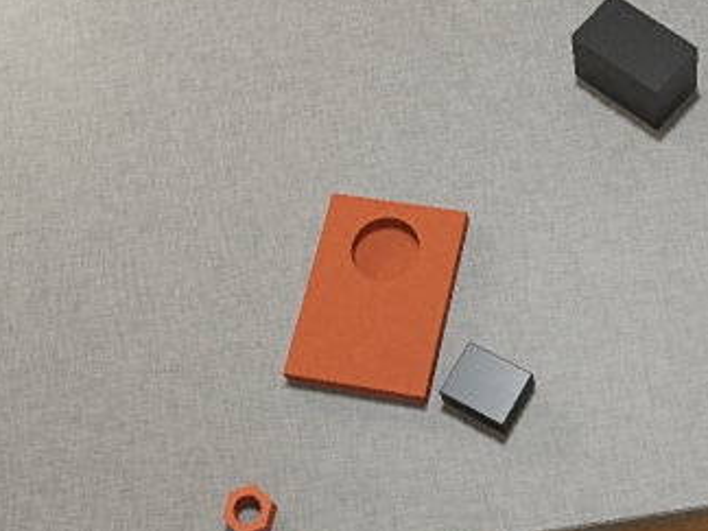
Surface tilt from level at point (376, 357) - 0°
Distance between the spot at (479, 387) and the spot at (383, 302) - 10.2 cm
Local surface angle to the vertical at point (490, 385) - 90°
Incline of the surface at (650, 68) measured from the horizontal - 0°
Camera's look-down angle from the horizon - 64°
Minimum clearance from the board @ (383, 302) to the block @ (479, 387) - 1.1 cm
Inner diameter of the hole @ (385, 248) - 5.3 cm
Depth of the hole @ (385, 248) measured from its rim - 1.4 cm
